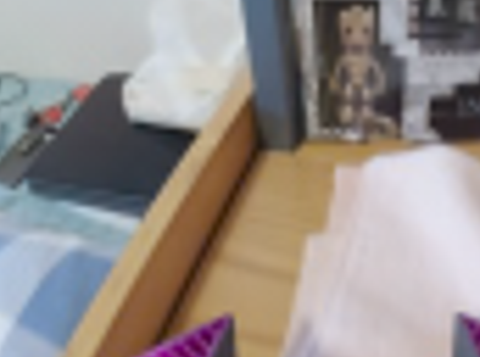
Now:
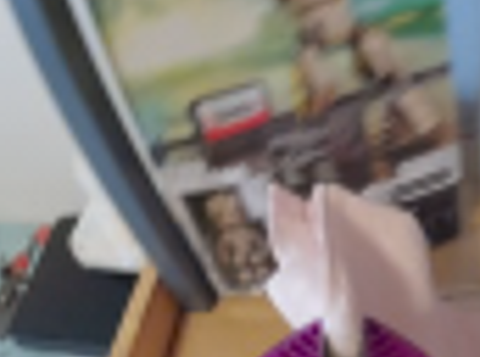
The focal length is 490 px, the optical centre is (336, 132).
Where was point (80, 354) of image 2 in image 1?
[106, 206]
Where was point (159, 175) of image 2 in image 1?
out of view
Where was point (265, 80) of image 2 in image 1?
out of view
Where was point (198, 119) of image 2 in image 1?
out of view
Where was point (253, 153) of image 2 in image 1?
out of view
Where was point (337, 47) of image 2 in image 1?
out of view
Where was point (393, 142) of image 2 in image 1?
out of view
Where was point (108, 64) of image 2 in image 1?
out of view
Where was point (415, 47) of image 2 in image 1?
out of view
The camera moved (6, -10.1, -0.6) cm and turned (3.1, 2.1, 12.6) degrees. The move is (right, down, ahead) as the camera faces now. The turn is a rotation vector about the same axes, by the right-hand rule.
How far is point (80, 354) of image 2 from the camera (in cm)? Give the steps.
Same point in image 1: (106, 206)
Lens distortion: too large to triangulate
Depth ≈ 46.8 cm
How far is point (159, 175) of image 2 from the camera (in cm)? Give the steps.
Same point in image 1: out of view, so can't triangulate
Depth ≈ 29.6 cm
